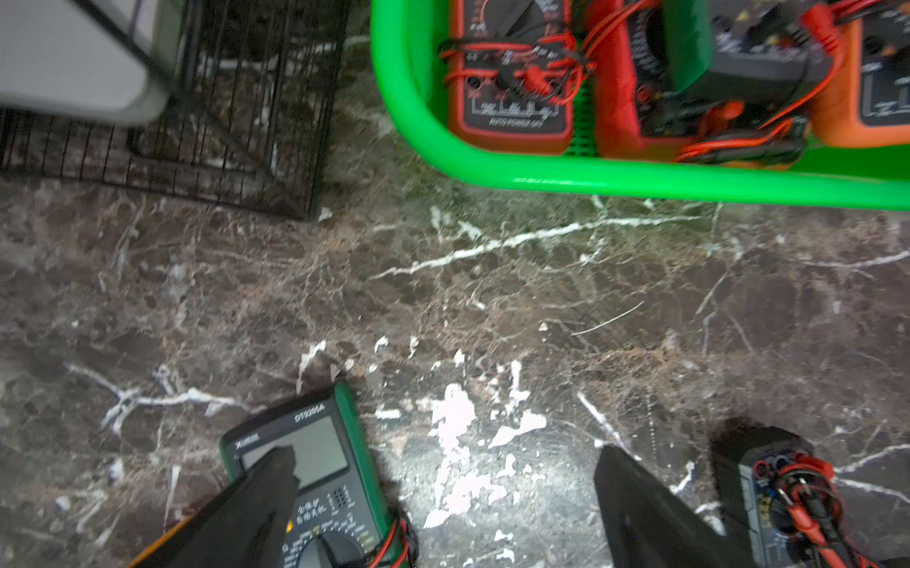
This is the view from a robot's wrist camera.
Measured left/right from the fingertips, the dark green multimeter at 339,523 sits seven centimetres to the left.
Moving straight along its axis, the tool tip reaches the level of the dark green multimeter at 339,523 after six centimetres.
